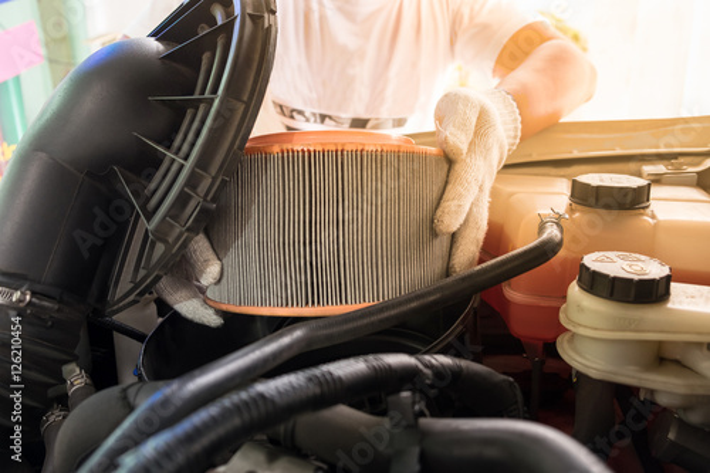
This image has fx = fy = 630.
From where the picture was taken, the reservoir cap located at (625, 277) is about 54.1 cm away.
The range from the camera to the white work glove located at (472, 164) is 65.1 cm.
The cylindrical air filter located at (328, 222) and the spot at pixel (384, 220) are 5.4 cm apart.
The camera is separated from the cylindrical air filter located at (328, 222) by 59.2 cm.
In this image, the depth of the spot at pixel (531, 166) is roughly 96.1 cm.
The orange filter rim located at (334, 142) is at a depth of 57.9 cm.
